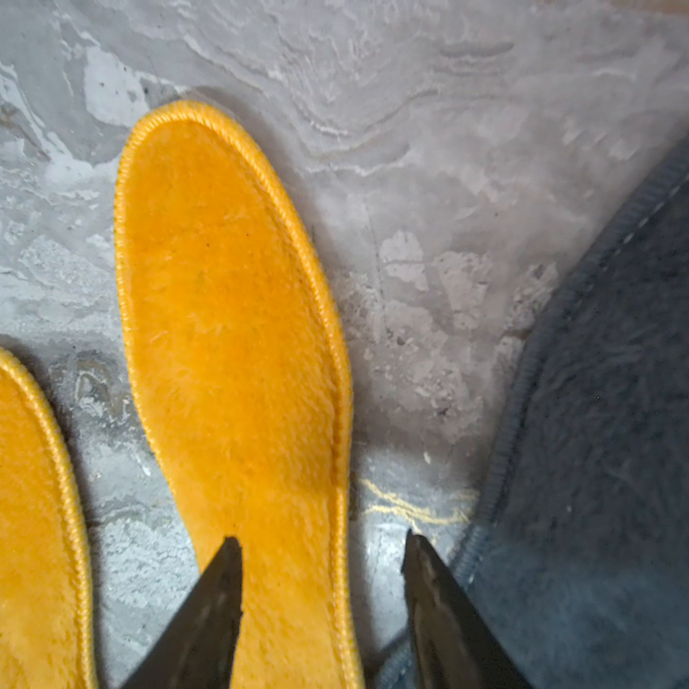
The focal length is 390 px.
The orange insole at pixel (233, 333): left or right of the hand?

left

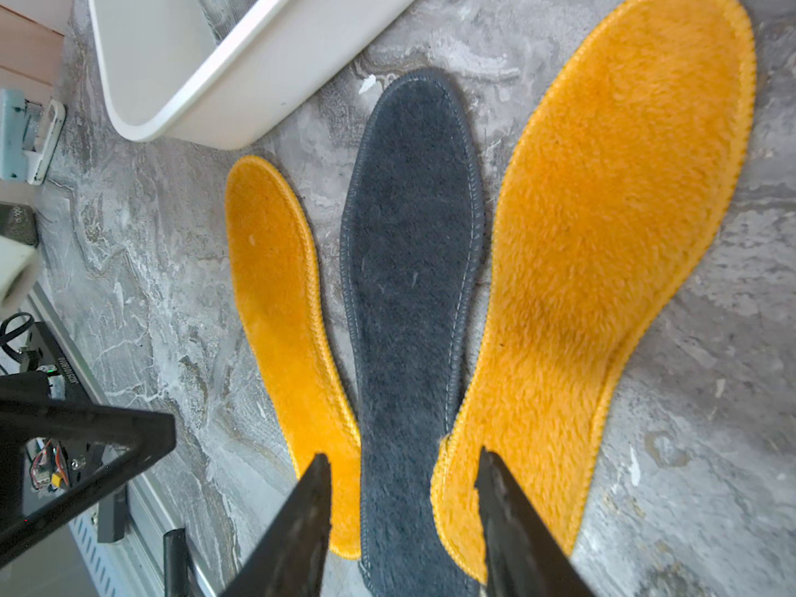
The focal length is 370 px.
The white storage box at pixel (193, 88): left or right of the hand?

left

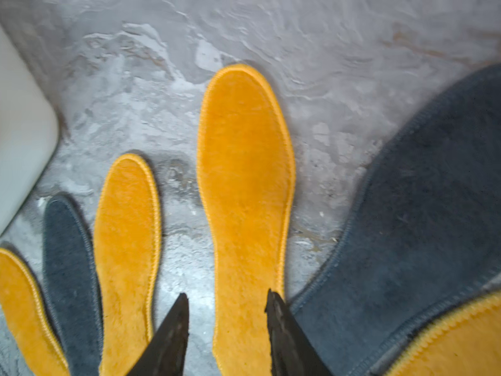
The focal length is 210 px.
The dark grey insole at pixel (447, 209): left or right of the hand?

right

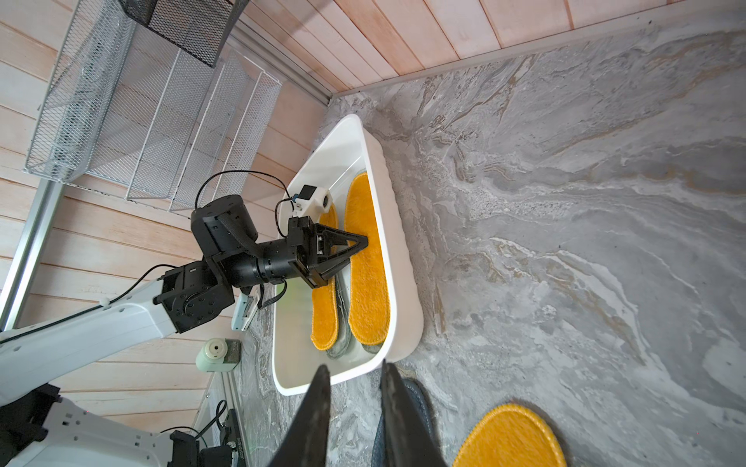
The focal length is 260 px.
The orange insole at pixel (369, 289): left or right of the hand?

right

